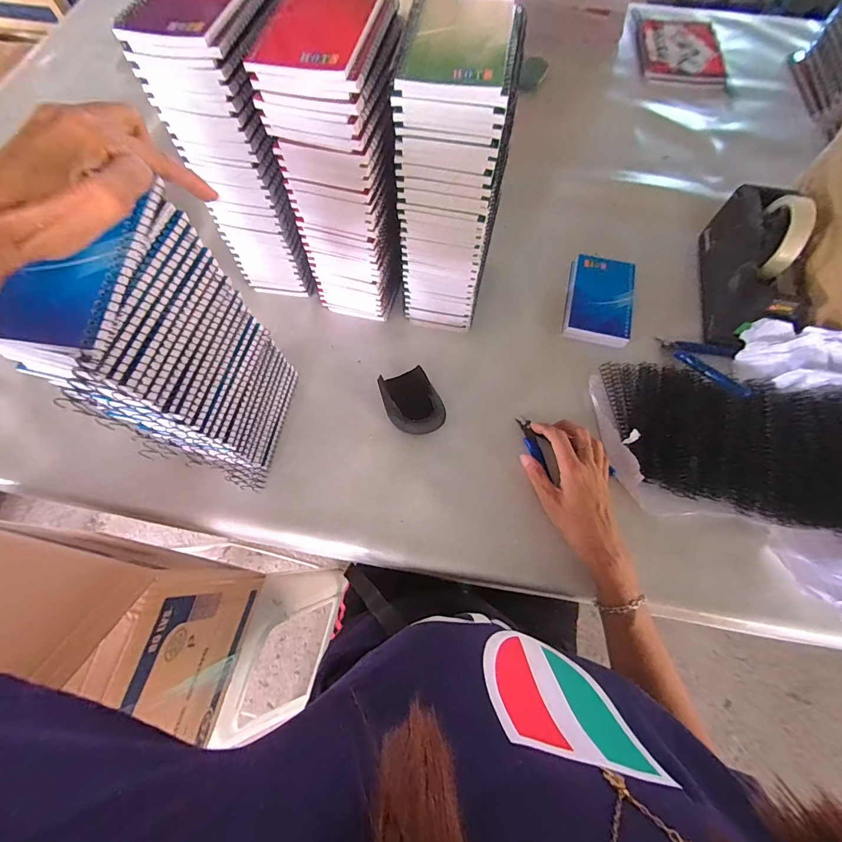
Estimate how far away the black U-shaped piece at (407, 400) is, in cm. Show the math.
Edges: (404, 372), (425, 434)
Actual size ~ 8.2 cm
Size in the image = sqrt((425 - 404)**2 + (434 - 372)**2) = 65 px
Focal length ~ 390 px
Distance from the camera = focal length * actual size / size in the image = 390 * 8.2 / 65 = 49.2 cm
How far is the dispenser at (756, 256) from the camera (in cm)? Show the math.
Edges: (734, 191), (734, 348)
Actual size ~ 20.0 cm
Size in the image = 348 - 191 = 157 px
Distance from the camera = focal length * actual size / size in the image = 390 * 20.0 / 157 = 49.7 cm
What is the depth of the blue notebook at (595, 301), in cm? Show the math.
Edges: (607, 259), (596, 343)
Actual size ~ 11.8 cm
Size in the image = sqrt((607 - 596)**2 + (343 - 259)**2) = 85 px
Distance from the camera = focal length * actual size / size in the image = 390 * 11.8 / 85 = 54.1 cm
